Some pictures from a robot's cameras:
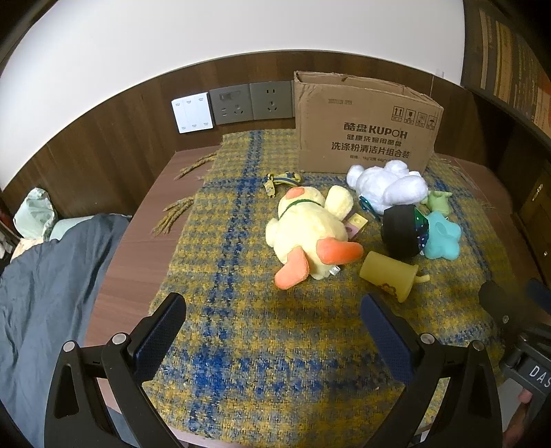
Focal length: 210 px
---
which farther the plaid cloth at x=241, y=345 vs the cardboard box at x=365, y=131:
cardboard box
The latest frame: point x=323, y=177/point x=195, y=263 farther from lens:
point x=323, y=177
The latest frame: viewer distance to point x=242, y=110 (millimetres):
394
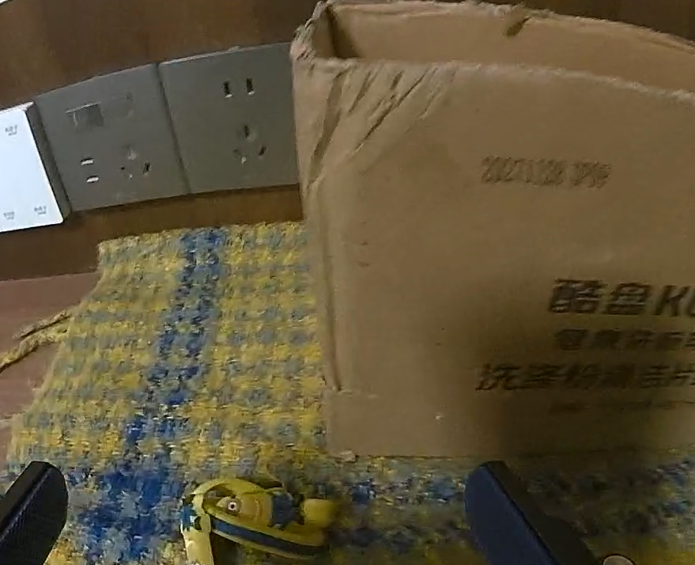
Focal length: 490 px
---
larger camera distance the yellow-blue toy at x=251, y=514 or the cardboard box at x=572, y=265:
yellow-blue toy
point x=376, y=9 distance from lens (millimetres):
211
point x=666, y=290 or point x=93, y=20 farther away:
point x=93, y=20
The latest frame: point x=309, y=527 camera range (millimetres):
150
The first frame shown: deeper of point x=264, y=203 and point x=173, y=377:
point x=264, y=203
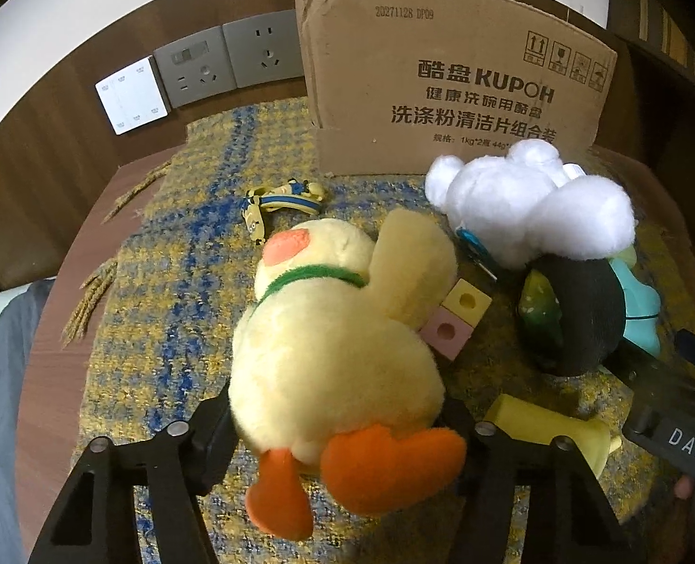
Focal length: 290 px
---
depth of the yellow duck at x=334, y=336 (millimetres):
75
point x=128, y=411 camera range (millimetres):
117
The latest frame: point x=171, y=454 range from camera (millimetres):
57
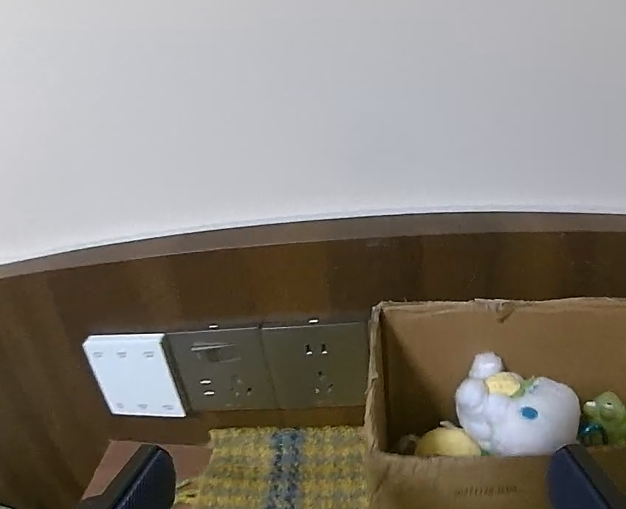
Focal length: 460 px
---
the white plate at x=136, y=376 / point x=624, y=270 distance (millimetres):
432
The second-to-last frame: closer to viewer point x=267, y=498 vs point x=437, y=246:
point x=267, y=498
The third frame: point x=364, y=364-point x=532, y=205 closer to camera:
point x=364, y=364
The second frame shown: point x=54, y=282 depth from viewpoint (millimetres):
318
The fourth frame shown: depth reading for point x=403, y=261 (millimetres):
326
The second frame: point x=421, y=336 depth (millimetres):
142
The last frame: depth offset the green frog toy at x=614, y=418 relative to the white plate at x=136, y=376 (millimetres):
-104
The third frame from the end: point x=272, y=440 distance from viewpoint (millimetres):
196
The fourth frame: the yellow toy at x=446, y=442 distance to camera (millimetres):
289
